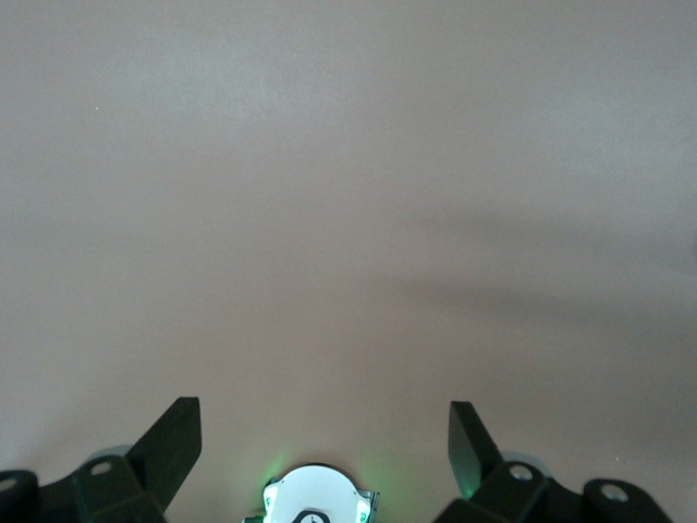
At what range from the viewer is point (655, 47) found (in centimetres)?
52.7

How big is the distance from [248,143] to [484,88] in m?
0.324

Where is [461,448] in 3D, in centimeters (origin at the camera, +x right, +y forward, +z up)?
(3.5, 13.4, -5.8)

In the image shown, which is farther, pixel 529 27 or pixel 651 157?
pixel 651 157

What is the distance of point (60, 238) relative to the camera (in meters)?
0.635

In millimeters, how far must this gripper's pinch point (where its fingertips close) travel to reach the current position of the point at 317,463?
627

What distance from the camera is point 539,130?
560 millimetres

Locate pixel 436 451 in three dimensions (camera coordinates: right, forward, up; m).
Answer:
(0.141, 0.706, -0.311)

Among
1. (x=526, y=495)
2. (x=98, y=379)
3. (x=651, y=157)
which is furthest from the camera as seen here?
(x=98, y=379)

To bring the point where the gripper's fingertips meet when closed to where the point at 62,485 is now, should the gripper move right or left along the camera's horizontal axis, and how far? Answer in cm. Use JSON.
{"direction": "left", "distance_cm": 6.2}

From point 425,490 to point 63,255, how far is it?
70.5cm

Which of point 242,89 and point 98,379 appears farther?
point 98,379

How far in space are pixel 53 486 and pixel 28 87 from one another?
671mm

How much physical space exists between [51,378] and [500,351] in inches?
29.05

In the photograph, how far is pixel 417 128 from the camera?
0.567 m

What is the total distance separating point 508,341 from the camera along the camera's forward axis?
645mm

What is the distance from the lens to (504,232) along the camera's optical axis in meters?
0.600

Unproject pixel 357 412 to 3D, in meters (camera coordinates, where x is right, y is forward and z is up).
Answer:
(0.010, 0.692, -0.240)

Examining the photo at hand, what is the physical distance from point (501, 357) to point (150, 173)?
0.590 meters

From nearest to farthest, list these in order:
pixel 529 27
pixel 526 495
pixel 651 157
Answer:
pixel 526 495
pixel 529 27
pixel 651 157

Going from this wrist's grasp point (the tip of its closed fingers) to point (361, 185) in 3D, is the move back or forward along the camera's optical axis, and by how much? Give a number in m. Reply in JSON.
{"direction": "forward", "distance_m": 0.427}

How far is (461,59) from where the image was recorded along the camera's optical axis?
0.542 metres

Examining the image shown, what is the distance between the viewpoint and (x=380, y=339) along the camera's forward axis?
0.654 metres

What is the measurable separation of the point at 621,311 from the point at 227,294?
1.946 ft

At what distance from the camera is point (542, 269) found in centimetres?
61.2

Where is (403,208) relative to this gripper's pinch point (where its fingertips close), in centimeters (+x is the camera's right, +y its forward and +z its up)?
(8.3, 43.3, 14.4)
